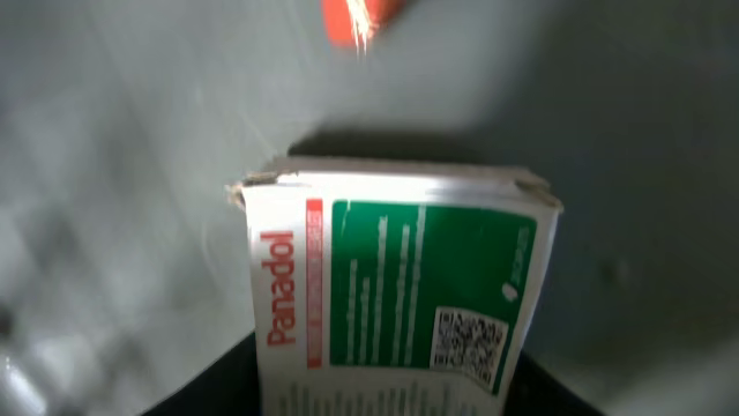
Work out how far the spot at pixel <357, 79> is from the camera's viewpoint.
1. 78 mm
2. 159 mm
1
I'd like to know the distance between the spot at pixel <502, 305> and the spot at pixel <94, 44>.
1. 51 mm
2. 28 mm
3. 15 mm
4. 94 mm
4
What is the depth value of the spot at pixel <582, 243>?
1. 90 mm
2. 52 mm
1
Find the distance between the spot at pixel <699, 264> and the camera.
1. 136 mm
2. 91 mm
2
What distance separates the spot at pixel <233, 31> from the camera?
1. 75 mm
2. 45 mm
1
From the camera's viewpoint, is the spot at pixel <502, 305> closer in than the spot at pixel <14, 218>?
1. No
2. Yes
2
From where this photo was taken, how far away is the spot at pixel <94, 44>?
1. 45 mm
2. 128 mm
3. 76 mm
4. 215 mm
3
